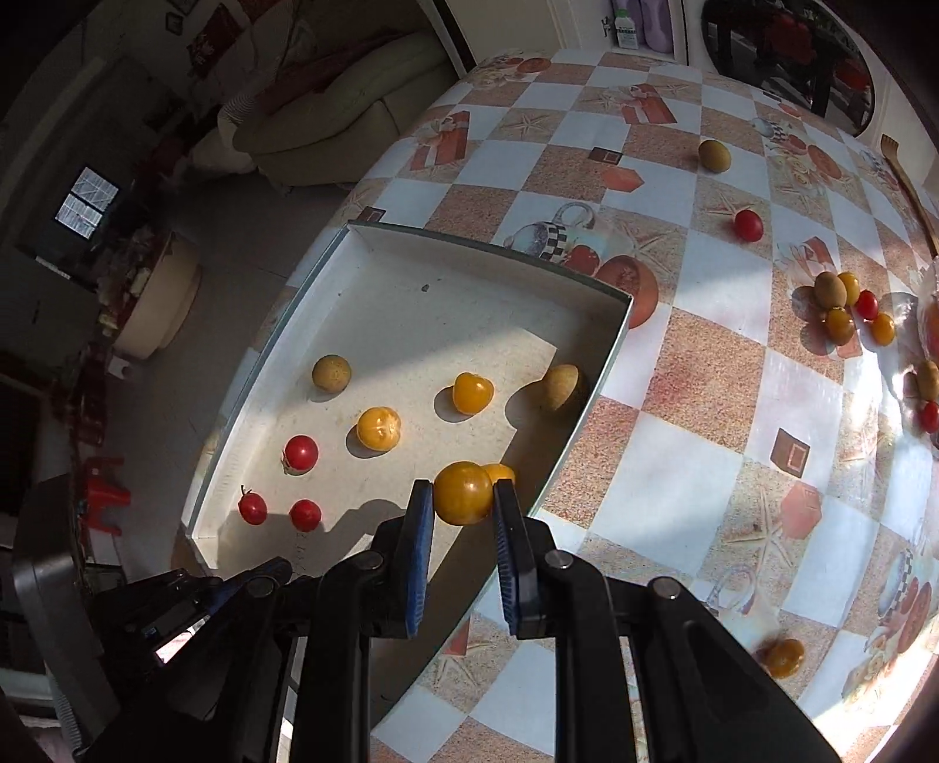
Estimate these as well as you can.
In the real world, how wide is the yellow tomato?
19 mm
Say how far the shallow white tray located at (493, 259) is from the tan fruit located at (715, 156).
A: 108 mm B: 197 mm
B
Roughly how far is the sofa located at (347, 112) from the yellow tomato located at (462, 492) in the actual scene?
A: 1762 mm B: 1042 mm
B
